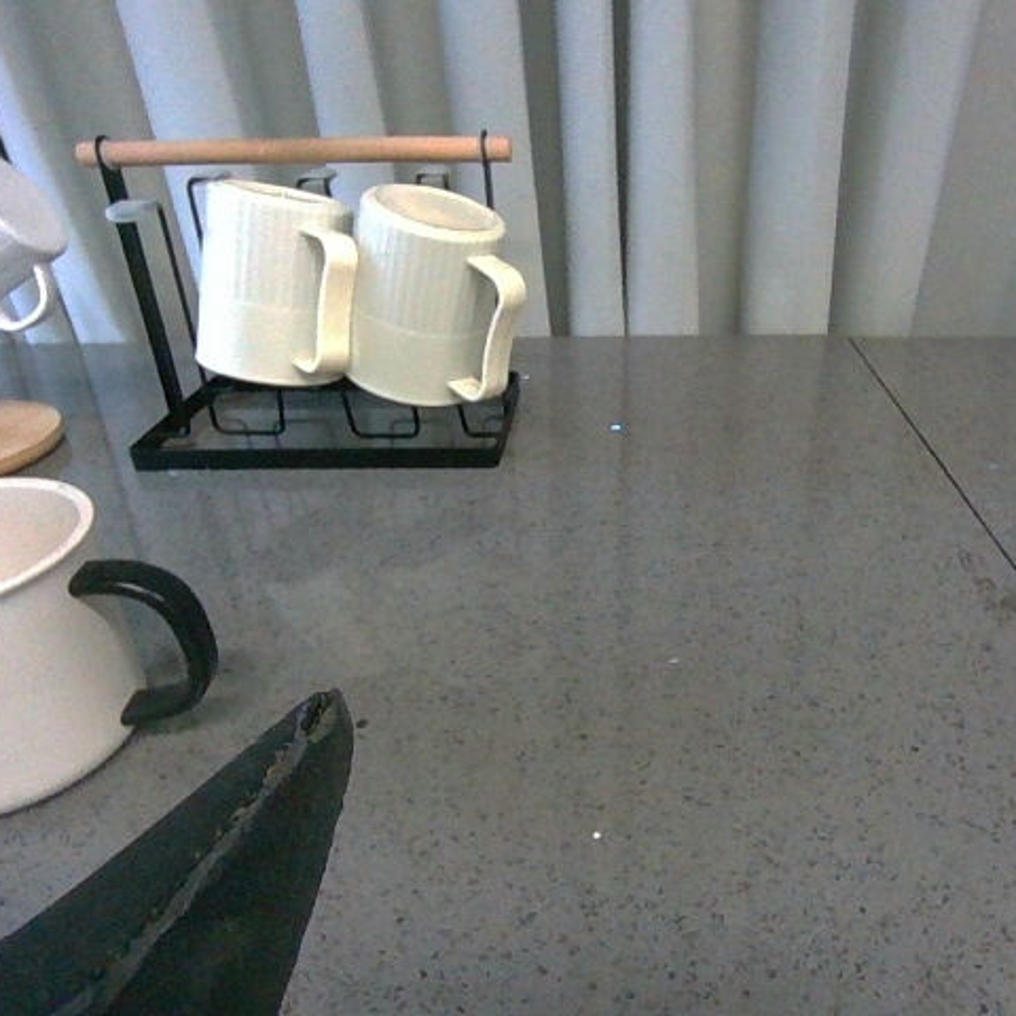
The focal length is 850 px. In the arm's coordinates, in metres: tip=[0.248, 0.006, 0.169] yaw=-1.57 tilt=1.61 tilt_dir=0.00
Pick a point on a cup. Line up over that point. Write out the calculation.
Cup: at (15, 657)
Going straight down, the gripper lands: below the image
Error right in the image ≈ -0.193 m
Error up in the image ≈ 0.130 m
Image right, in the arm's axes = (cos(yaw), sin(yaw)) = (cos(-1.57), sin(-1.57)) = (0.001, -1.000)
Image up, in the arm's axes = (-sin(yaw), cos(yaw)) = (1.000, 0.001)
Move = error right × image right + error up × image up = -0.193 × (0.001, -1.000) + 0.130 × (1.000, 0.001) = (0.130, 0.193) m
Goal = tip + move = (0.248, 0.006) + (0.130, 0.193) = (0.378, 0.199) m
Distance to move = √(0.130² + 0.193²) = 0.233 m
Lined up before the move (within 0.02 m)? 0.233 ≥ 0.02, so no
